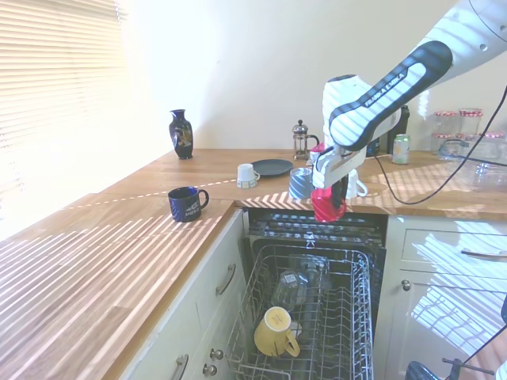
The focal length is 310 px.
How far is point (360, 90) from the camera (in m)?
0.69
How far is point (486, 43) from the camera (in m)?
0.47
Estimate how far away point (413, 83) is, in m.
0.52
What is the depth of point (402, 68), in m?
0.52
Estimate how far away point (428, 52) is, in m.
0.49
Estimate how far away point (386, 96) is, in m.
0.55
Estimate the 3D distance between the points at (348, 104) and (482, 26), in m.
0.23
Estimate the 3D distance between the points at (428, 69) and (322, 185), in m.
0.35
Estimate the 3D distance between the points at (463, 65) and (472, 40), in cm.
3.6
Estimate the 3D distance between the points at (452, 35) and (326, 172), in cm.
36.8
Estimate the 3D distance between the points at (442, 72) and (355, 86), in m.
0.21
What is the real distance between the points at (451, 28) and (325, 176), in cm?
38.2
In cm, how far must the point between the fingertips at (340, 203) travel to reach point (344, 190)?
4.5
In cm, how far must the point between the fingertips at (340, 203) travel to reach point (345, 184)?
6.3
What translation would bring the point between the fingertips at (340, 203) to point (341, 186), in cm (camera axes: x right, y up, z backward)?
-1.0, 4.7, 4.6
